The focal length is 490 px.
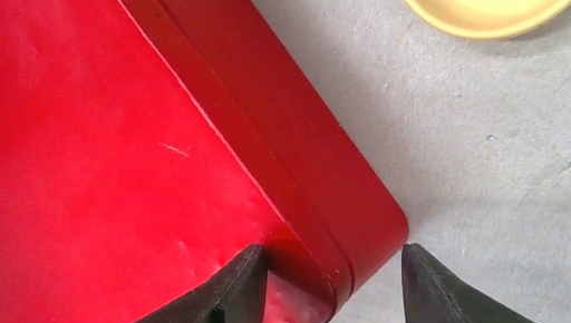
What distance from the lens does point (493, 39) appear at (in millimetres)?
153

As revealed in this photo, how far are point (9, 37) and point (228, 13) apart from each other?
0.08 metres

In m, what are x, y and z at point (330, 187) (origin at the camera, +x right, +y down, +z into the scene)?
(0.016, 0.009, 0.169)

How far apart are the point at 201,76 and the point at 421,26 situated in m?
0.08

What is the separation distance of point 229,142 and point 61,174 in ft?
0.29

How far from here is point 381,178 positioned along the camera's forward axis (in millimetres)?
197

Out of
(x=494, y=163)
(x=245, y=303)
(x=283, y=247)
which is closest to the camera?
(x=245, y=303)

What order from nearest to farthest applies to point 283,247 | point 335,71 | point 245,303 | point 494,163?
1. point 245,303
2. point 283,247
3. point 494,163
4. point 335,71

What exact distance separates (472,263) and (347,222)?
0.06 meters

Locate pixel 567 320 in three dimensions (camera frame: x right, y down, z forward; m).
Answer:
(0.105, 0.059, 0.165)

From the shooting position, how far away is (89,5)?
16.4 centimetres

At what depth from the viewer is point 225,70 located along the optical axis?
6.59 inches

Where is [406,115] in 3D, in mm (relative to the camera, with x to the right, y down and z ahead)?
(47, -18, 187)

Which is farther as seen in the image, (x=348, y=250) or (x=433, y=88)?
(x=433, y=88)

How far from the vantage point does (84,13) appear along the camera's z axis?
0.17m

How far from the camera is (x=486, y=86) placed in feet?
0.55

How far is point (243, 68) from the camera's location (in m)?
0.18

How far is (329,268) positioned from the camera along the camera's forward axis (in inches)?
5.76

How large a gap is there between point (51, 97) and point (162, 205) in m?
0.06

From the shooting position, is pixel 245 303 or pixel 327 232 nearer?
pixel 245 303

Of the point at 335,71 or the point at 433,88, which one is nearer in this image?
the point at 433,88

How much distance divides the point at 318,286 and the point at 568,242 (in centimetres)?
9.3

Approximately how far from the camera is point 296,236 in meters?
0.14
